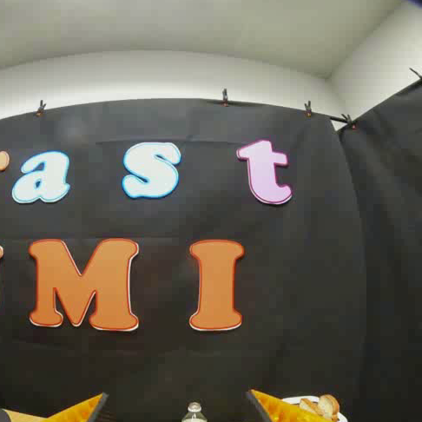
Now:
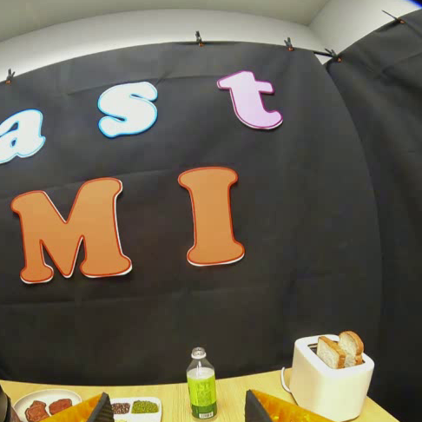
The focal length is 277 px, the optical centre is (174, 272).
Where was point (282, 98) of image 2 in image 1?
[294, 170]
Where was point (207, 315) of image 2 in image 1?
[201, 374]
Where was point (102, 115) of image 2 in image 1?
[127, 173]
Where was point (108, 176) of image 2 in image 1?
[126, 237]
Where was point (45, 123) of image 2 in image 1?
[71, 170]
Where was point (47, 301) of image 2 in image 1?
[52, 344]
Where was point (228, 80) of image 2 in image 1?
[247, 149]
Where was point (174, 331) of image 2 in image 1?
[169, 385]
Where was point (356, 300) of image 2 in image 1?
[337, 369]
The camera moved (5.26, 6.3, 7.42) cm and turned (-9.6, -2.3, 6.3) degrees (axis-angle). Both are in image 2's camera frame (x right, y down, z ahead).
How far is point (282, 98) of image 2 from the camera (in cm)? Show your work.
Match in image 1: (294, 170)
Lens distortion: too large to triangulate
Depth ≈ 68.3 cm
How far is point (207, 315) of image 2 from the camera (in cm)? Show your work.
Match in image 1: (201, 374)
Lens distortion: too large to triangulate
Depth ≈ 77.7 cm
